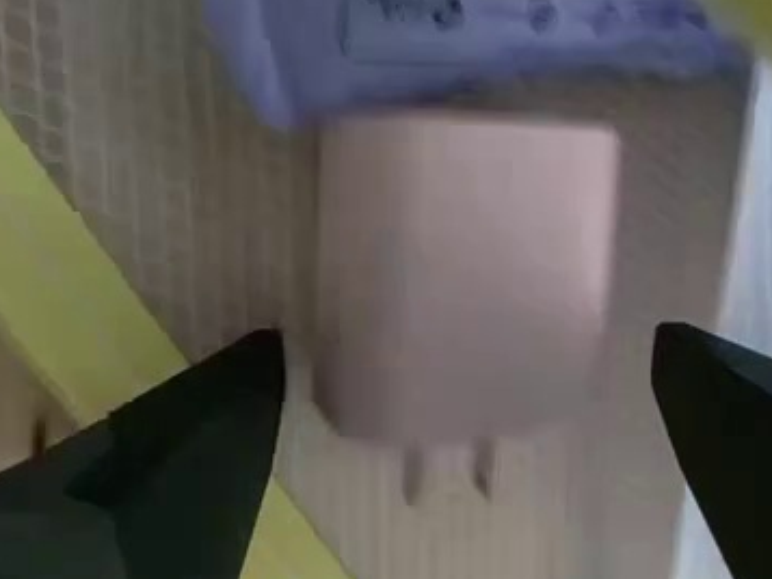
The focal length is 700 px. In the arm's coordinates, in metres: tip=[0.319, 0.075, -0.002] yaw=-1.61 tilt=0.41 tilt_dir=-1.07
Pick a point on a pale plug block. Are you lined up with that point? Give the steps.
Pale plug block: at (463, 271)
Going straight down, the gripper lands at: (475, 357)
Error right in the image ≈ -0.007 m
Error up in the image ≈ 0.016 m
Image right, in the arm's axes = (cos(yaw), sin(yaw)) = (cos(-1.61), sin(-1.61)) = (-0.039, -0.999)
Image up, in the arm's axes = (-sin(yaw), cos(yaw)) = (0.999, -0.039)
Move = error right × image right + error up × image up = -0.007 × (-0.039, -0.999) + 0.016 × (0.999, -0.039) = (0.016, 0.006) m
Target = tip + move = (0.319, 0.075) + (0.016, 0.006) = (0.335, 0.081) m
Distance to move = √(0.016² + 0.006²) = 0.017 m
Lined up (within 0.02 m)? 0.017 < 0.02, so yes
